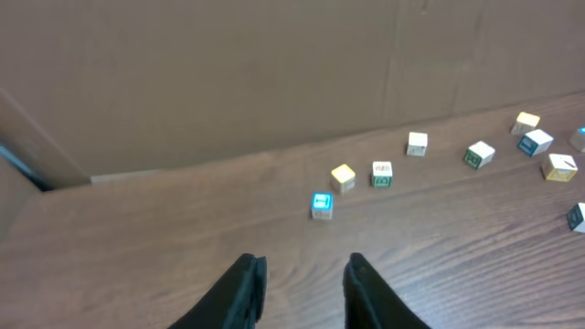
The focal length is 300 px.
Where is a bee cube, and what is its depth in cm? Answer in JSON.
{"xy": [559, 167], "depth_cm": 45.3}
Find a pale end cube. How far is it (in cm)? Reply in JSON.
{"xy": [526, 120], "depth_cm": 52.9}
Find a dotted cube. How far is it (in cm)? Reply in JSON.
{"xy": [322, 205], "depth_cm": 45.8}
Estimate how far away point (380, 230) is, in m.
0.451
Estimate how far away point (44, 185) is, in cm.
66.8
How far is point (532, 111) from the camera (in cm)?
58.8
